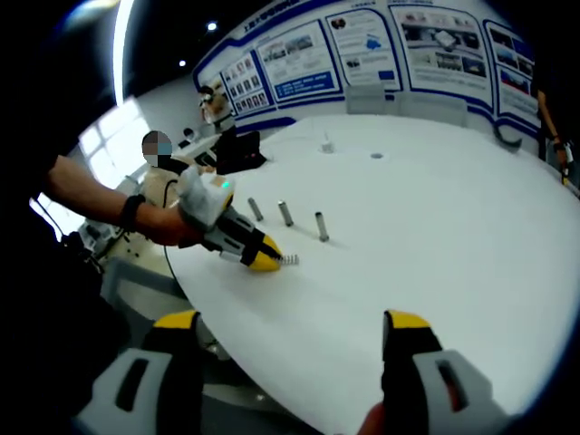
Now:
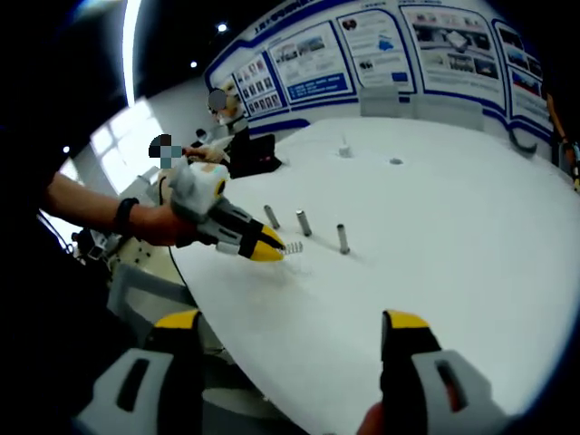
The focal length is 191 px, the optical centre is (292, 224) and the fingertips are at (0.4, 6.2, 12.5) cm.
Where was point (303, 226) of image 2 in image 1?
[284, 216]
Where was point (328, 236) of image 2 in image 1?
[309, 225]
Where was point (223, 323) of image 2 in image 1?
[219, 320]
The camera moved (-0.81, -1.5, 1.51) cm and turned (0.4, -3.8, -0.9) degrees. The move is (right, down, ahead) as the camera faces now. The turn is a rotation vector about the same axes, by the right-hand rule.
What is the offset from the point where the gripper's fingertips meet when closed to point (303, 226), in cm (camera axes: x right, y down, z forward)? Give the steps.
Match in image 1: (284, 216)
Lens distortion: small
With the camera's turn undone = (284, 216) rotated by (-0.4, 3.8, 0.9) degrees = (297, 217)
Shift in y = 217 - 226 = -9 px, too small to triangulate
Depth by eye ~ 35.1 cm
Right of the camera ~ 1.9 cm
Down from the camera ~ 0.2 cm
From the fingertips = (right, down, depth) - fingertips = (1.9, 0.2, 35.1) - (0.4, 6.2, 12.5) = (1.5, -6.0, 22.6) cm
Would the fingertips close on that exact spot? no
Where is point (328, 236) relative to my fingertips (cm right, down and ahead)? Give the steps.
Match in image 1: (309, 225)
Lens distortion: small
With the camera's turn undone = (309, 225) rotated by (-0.4, 3.8, 0.9) degrees = (322, 227)
Shift in y = 227 - 236 = -9 px, too small to triangulate
Depth by eye ~ 34.7 cm
Right of the camera = (x - centre x) * depth / focal length = (328 - 292) * 34.7 / 191 = 6.5 cm
Down from the camera = (y - centre y) * depth / focal length = (236 - 224) * 34.7 / 191 = 2.2 cm
From the fingertips = (right, down, depth) - fingertips = (6.5, 2.2, 34.7) - (0.4, 6.2, 12.5) = (6.1, -4.0, 22.2) cm
Would the fingertips close on that exact spot? no
